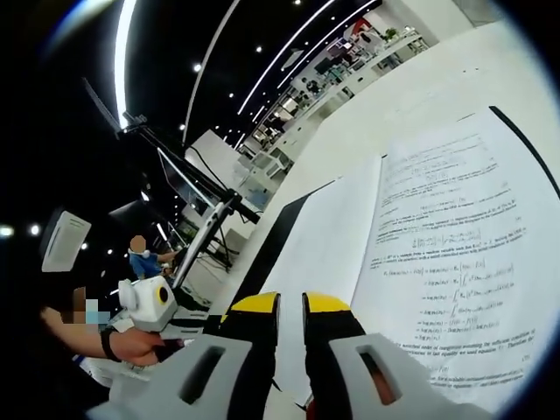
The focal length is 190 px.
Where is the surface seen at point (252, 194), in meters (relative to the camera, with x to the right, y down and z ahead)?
(-0.759, -0.429, 3.965)

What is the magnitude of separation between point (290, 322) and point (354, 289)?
3.18 inches

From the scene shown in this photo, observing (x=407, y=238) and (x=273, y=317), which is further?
(x=407, y=238)

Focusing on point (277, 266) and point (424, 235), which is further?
point (277, 266)

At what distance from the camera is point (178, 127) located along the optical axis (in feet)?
10.553

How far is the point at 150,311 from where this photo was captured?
0.542 feet

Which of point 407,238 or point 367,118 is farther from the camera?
point 367,118

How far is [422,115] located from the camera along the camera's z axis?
21.2cm

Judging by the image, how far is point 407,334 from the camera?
0.078 metres

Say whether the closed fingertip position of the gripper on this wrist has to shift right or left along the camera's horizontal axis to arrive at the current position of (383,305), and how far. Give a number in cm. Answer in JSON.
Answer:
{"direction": "right", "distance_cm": 6.5}

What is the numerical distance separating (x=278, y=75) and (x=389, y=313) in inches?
247.21

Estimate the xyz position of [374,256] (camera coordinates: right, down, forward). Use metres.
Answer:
(0.076, 0.037, 0.146)

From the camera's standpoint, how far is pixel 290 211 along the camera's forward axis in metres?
0.416

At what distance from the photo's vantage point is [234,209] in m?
0.632

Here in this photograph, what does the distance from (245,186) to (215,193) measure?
11.999ft

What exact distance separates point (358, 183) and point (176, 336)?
330 millimetres

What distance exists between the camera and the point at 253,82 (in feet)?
13.703

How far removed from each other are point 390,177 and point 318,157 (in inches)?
14.66

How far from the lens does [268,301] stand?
93 millimetres

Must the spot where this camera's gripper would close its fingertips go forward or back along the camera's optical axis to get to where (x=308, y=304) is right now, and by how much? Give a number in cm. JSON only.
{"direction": "back", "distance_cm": 2.7}

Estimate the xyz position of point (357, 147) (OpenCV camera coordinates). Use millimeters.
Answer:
(147, -140, 350)

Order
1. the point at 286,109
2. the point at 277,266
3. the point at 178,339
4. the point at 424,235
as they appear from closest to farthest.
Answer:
the point at 424,235, the point at 178,339, the point at 277,266, the point at 286,109

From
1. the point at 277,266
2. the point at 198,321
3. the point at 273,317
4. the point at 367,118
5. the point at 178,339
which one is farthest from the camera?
the point at 367,118

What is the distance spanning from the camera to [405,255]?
0.119 metres

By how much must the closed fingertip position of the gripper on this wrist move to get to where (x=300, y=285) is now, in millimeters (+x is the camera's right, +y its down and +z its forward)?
(12, 23, 83)

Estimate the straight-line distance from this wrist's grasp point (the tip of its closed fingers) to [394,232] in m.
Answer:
0.102

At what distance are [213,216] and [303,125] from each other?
2.336 meters
